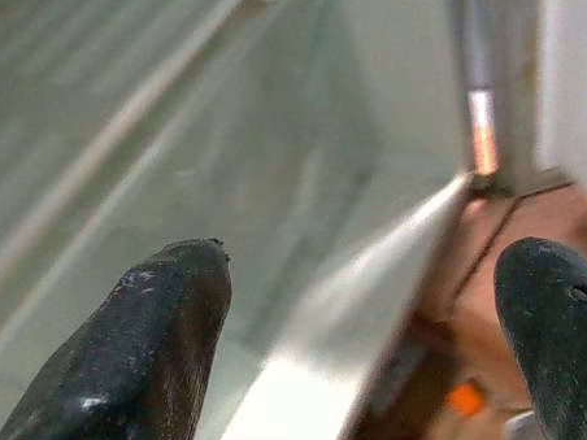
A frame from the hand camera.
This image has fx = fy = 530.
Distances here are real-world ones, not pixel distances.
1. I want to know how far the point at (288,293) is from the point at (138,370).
They're about 15.0 in apart.
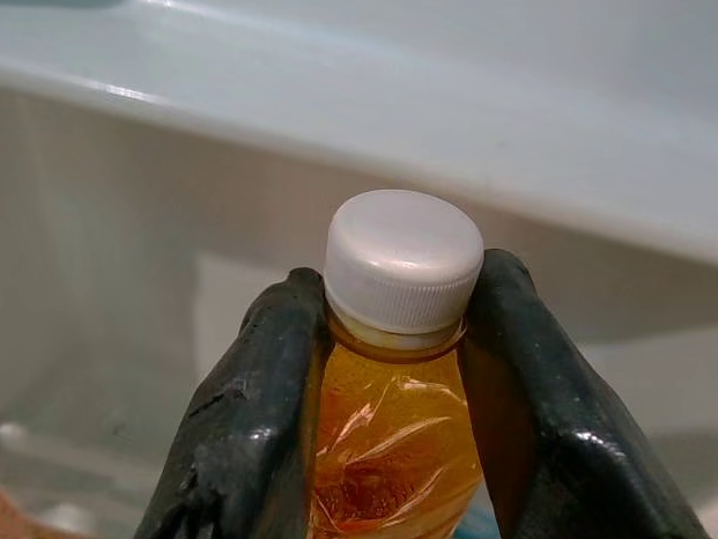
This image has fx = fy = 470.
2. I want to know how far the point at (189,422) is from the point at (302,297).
They're about 1.1 in apart.
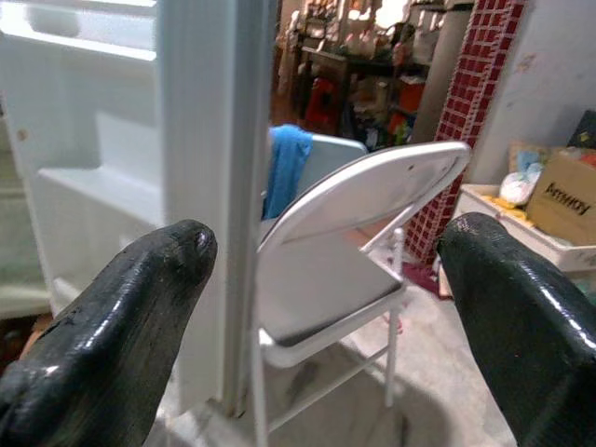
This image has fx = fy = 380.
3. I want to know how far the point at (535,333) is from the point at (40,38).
They're about 25.9 in apart.
